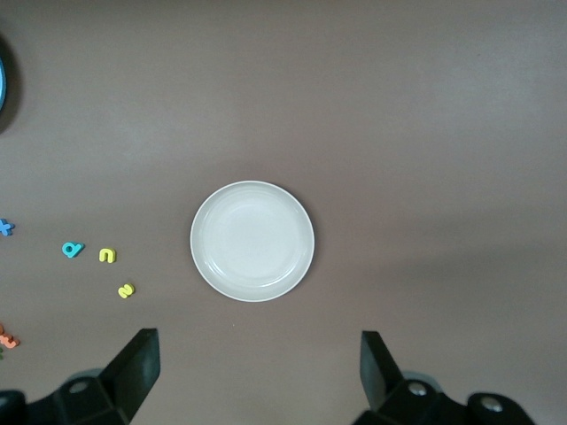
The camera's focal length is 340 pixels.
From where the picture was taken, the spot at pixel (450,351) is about 58.7 centimeters away.
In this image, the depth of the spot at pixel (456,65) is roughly 52.0 centimeters.
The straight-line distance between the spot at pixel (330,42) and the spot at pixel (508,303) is 51.6 centimeters.
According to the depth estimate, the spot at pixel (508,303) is 57.1 centimeters from the camera.
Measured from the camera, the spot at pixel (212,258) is 57.1 centimeters away.
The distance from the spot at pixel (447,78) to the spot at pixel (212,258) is 47.0 centimeters.
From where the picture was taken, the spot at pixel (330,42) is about 52.2 centimeters away.
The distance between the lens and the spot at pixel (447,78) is 52.3 centimeters.
